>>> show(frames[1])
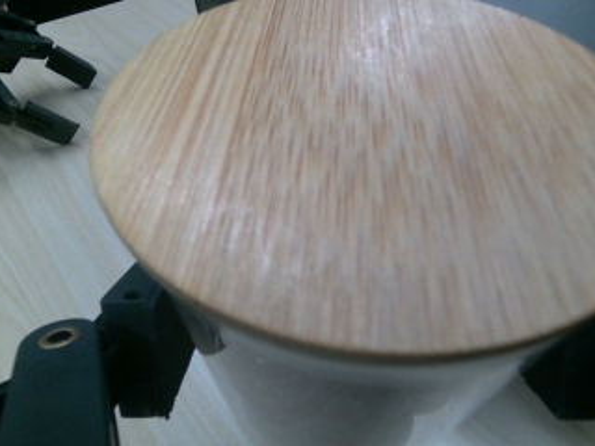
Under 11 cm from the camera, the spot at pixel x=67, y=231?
no
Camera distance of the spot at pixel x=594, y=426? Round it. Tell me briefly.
18 cm or so.
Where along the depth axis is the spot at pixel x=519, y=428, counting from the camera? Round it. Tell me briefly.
18 cm, roughly.
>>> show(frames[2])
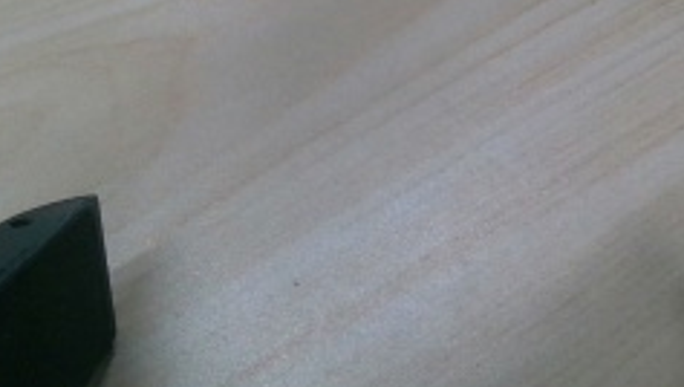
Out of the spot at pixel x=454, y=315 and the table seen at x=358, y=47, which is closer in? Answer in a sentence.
The spot at pixel x=454, y=315 is closer to the camera.
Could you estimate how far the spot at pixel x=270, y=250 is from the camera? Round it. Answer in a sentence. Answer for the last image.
The spot at pixel x=270, y=250 sits about 12 cm away.
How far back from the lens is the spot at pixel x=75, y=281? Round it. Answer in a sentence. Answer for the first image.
Its depth is about 24 cm.
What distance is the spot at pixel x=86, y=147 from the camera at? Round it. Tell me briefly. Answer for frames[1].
33 cm.
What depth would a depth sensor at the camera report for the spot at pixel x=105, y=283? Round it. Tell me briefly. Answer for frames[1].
About 24 cm from the camera.
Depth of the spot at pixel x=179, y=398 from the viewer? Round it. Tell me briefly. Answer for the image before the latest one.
Looks like 19 cm.
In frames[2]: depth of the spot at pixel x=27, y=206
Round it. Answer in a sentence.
The depth is 12 cm.
